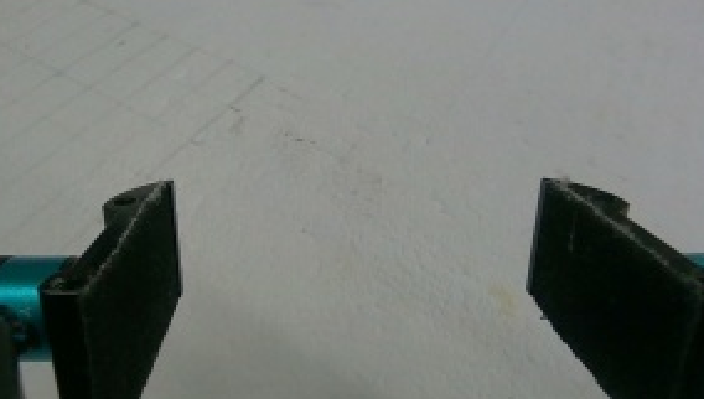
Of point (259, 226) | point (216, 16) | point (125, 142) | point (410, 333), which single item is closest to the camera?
point (410, 333)

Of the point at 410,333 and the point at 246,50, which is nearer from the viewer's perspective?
the point at 410,333

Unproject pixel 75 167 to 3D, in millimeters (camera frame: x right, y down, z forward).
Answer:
(-103, -12, 192)

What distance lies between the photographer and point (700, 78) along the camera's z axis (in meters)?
0.252

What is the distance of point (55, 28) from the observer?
0.818ft

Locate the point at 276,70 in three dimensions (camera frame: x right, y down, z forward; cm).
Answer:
(-3.4, -5.7, 23.7)

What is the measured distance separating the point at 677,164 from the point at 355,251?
0.130 meters

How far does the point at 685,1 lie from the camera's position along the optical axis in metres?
0.297

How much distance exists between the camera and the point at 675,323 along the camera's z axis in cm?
7.2

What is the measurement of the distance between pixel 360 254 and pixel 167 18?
0.545 ft

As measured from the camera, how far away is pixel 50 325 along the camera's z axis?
0.215 ft

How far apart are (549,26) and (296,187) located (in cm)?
16.3

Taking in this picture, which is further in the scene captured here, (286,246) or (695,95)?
(695,95)

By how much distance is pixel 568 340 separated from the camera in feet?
0.313

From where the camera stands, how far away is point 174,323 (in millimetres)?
155

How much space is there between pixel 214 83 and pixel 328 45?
0.058 m

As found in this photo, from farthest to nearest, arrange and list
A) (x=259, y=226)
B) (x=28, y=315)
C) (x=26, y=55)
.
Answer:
(x=26, y=55) > (x=259, y=226) > (x=28, y=315)

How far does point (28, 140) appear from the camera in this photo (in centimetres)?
19.9

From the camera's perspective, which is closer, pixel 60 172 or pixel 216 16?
pixel 60 172

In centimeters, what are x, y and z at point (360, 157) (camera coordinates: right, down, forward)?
(0.3, -1.6, 20.5)

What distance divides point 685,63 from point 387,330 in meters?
0.200

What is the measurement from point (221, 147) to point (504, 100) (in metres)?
0.119

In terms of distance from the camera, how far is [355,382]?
0.486 feet
